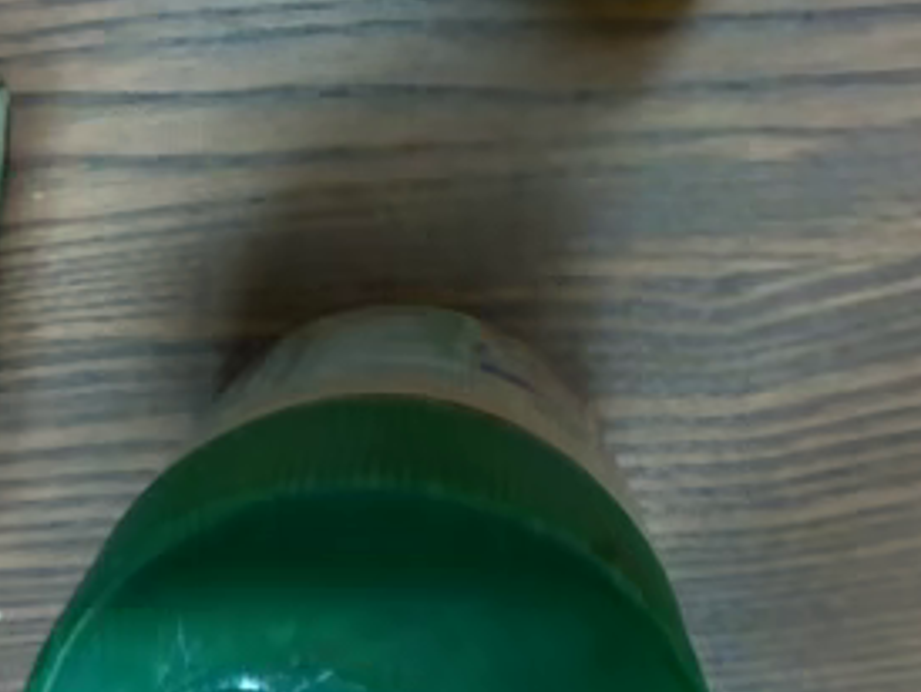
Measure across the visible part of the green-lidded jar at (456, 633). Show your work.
Real size ≈ 5.5 cm
Endpoints: (55, 633), (684, 633)
Apparent size = 684 - 55 = 629 px
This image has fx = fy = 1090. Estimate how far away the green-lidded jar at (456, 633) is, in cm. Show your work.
Distance = focal length × real size / apparent size = 1090 × 5.5 / 629 = 9.5 cm
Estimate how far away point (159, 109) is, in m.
0.168
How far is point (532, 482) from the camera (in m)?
0.097
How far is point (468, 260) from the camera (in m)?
0.172
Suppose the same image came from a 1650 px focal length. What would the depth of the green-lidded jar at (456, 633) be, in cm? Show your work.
Distance = focal length × real size / apparent size = 1650 × 5.5 / 629 = 14.4 cm
